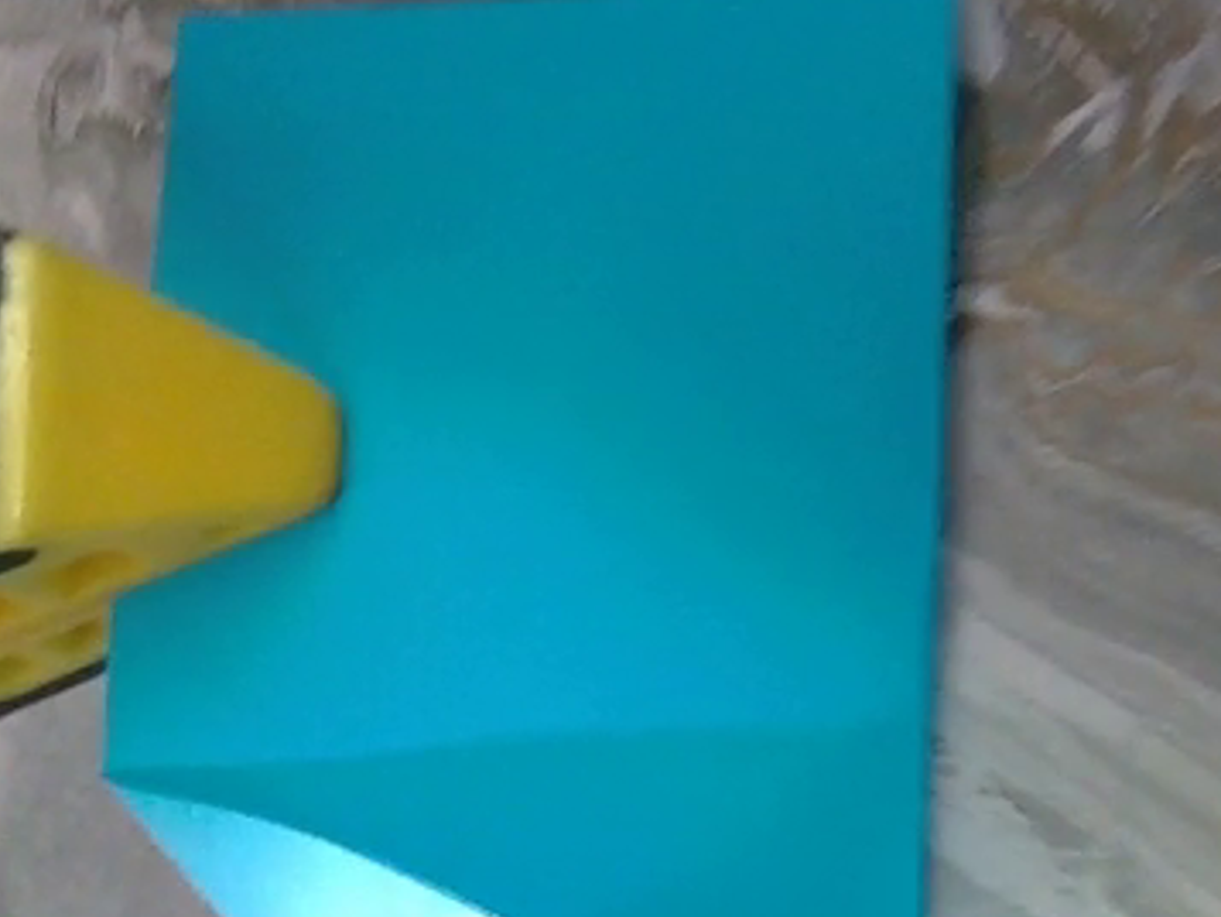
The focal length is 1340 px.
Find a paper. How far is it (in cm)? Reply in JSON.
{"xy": [603, 248], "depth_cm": 16.4}
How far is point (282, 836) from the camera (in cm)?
16.3
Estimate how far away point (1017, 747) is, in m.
0.152
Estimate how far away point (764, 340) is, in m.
0.159
